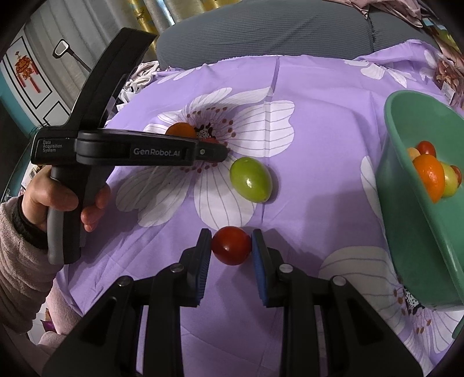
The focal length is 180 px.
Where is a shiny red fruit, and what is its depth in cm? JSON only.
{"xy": [231, 246], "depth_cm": 10.8}
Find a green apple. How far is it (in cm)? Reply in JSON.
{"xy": [251, 180], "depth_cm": 13.9}
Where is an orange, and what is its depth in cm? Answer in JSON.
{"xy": [180, 130], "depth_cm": 18.7}
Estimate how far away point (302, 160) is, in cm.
14.8
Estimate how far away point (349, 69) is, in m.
0.250
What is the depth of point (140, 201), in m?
0.187
